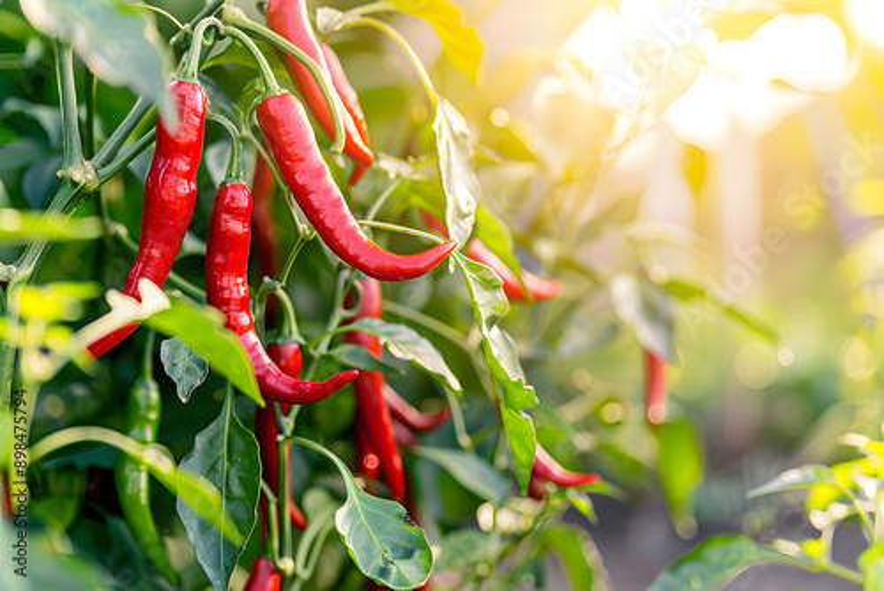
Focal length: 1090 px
The real-world width of the curved red pepper seen at <167, 200> is close to 1.6 cm.
In reality, the green stem seen at <304, 61> is 0.3 cm wide.
At its longest, the curved red pepper seen at <167, 200> measures roughly 9.7 cm.
At full length, the green leaf seen at <502, 363> measures close to 8.8 cm.
The distance between the lens and the green leaf seen at <502, 363> is 40.3 cm.
The Euclidean distance from the green stem seen at <304, 61> to the curved red pepper seen at <167, 200> measures 6.8 cm.
